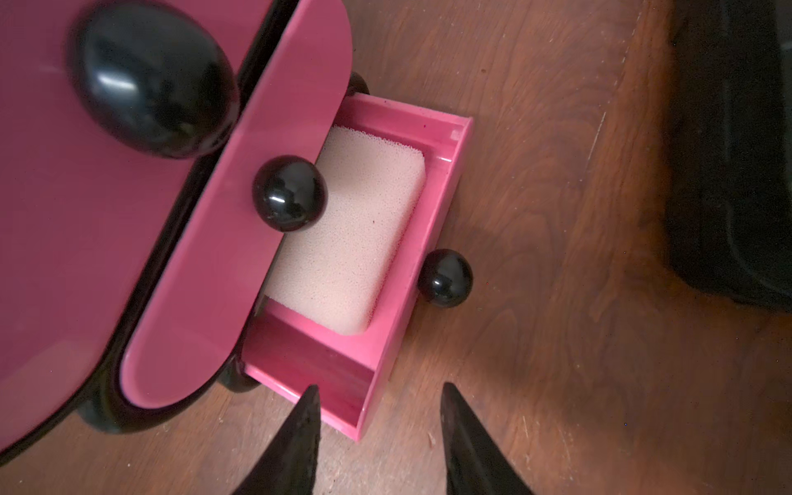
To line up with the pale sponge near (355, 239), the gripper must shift left.
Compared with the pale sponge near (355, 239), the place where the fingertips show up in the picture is lower.
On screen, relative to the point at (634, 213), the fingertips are lower.
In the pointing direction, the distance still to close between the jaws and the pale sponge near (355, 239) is 0.085 m.
